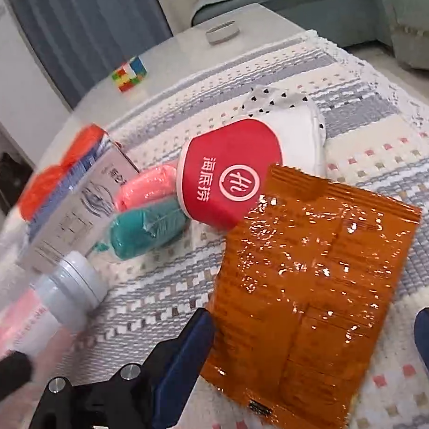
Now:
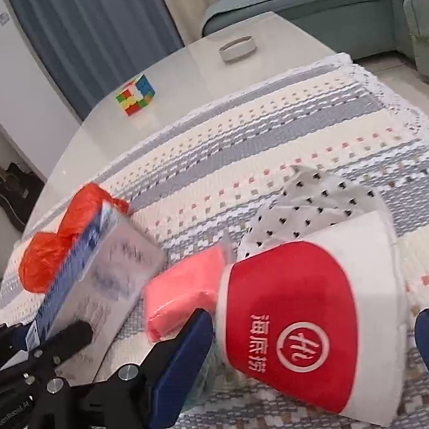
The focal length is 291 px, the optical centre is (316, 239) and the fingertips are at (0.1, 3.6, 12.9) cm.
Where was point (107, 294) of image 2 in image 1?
[92, 210]
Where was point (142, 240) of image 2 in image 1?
[129, 167]
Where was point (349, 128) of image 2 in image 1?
[304, 76]
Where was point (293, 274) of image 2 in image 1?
[236, 136]
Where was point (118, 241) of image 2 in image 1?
[110, 164]
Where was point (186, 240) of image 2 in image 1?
[167, 160]
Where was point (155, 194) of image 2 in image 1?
[144, 138]
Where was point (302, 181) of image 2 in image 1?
[256, 96]
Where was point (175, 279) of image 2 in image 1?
[147, 179]
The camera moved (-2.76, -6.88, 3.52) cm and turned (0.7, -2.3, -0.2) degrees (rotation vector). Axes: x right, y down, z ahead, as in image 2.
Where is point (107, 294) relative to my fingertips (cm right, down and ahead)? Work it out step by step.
Match in image 1: (92, 210)
Lens distortion: too large to triangulate
Depth ≈ 15.1 cm
Right of the camera ≈ -13.7 cm
Down from the camera ≈ 3.6 cm
Offset = (right, down, depth) - fingertips = (-13.7, 3.6, 15.1) - (0.1, 3.6, 12.9) = (-13.8, 0.0, 2.2) cm
Between the fingers? no
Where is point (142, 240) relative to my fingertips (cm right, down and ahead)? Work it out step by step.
Match in image 1: (129, 167)
Lens distortion: too large to triangulate
Depth ≈ 16.8 cm
Right of the camera ≈ -11.6 cm
Down from the camera ≈ 0.1 cm
Offset = (right, down, depth) - fingertips = (-11.6, 0.1, 16.8) - (0.1, 3.6, 12.9) = (-11.7, -3.5, 3.9) cm
Between the fingers? no
